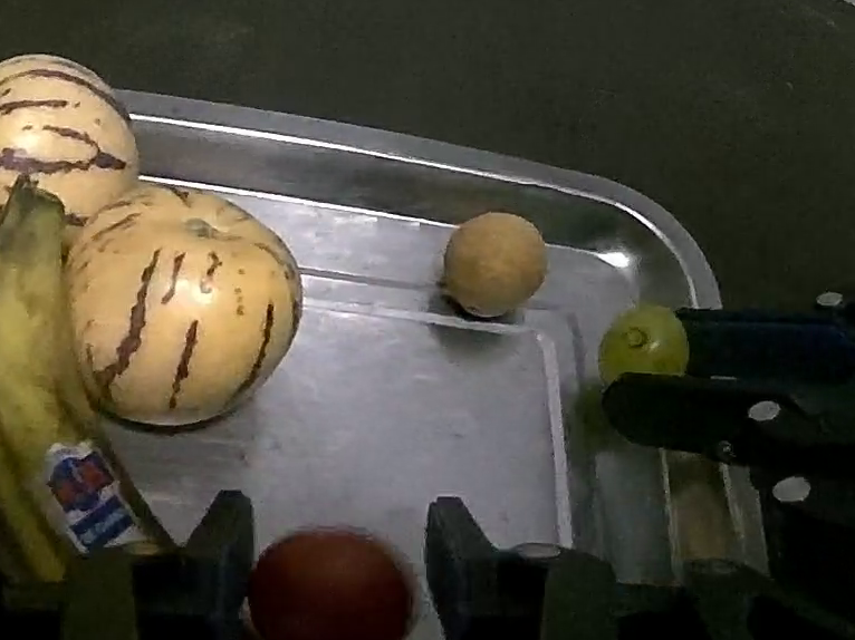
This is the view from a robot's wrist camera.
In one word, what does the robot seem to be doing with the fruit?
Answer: Sorting
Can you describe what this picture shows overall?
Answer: Several pieces of fruit are on and around a shiny metal tray, including two cream-coloured ones with dark stripes, a small tan round one and a banana with a sticker. Dark gripper fingers reach in at the bottom, with a dark red round object between them. More dark fingers at the right are by a small green round fruit.
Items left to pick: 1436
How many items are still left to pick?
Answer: 1436 items
is the small tan fruit @ (497, 263) thinner than 1 cm across
Return a boolean.
Answer: false
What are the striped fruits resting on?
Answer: A shiny metal tray
